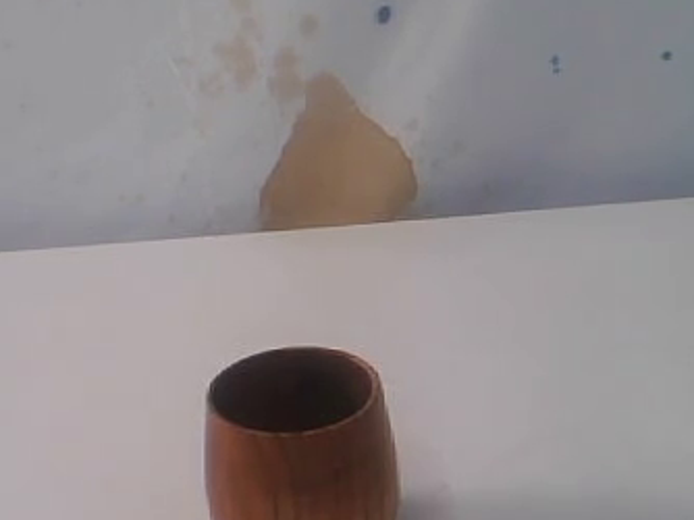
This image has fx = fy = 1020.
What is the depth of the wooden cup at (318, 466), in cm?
38.6
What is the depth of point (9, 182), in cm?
74.0
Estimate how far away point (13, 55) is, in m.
0.689
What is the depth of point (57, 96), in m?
0.702
